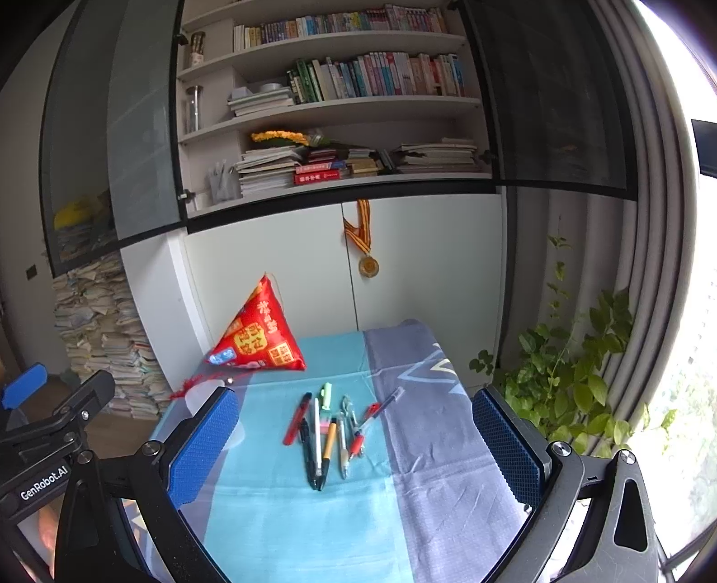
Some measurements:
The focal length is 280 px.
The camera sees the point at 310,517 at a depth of 25 centimetres.
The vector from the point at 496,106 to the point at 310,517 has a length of 112 centimetres.
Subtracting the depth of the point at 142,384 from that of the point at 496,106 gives -28 centimetres.
